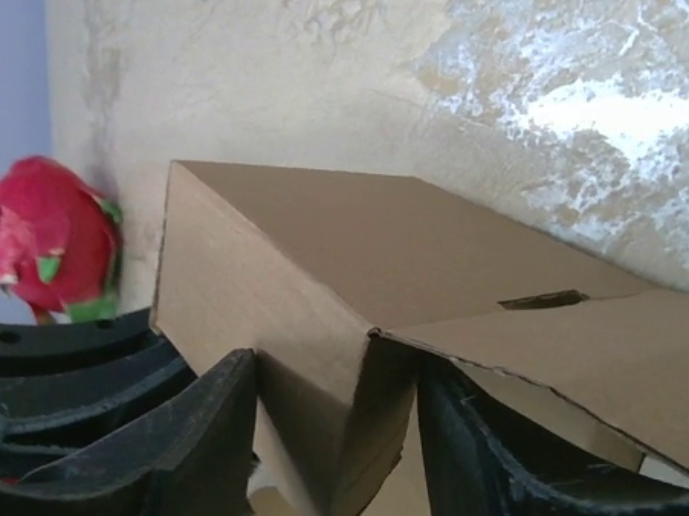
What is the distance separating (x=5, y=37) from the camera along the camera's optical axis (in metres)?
0.593

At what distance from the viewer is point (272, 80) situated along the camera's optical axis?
311 millimetres

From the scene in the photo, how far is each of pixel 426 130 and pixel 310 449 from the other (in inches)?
5.74

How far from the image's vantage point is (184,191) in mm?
174

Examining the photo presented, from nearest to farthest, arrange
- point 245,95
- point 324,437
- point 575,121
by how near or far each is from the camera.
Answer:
point 324,437 → point 575,121 → point 245,95

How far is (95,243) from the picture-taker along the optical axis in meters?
0.453

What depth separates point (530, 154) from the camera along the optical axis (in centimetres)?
20.3

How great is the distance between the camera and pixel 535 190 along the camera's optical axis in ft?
0.664

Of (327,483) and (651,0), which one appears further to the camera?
(651,0)

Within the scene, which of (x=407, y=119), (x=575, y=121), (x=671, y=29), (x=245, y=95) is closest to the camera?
(x=671, y=29)

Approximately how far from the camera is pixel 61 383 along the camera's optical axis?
186 mm

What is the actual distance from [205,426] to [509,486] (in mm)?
48

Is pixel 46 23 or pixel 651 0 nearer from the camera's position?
pixel 651 0

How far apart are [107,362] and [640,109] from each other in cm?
18.7

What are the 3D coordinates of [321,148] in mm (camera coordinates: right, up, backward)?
(-11, 51, -285)

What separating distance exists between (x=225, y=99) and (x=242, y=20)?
0.044 m

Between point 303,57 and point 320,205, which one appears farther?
point 303,57

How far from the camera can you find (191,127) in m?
0.378

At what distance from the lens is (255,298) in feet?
0.474

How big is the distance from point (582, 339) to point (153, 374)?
13.7 centimetres

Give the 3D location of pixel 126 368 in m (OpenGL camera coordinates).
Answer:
(-0.074, -0.037, -0.200)

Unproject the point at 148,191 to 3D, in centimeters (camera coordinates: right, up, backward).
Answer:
(-14.0, 4.7, -43.1)

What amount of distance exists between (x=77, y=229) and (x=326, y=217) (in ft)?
1.096
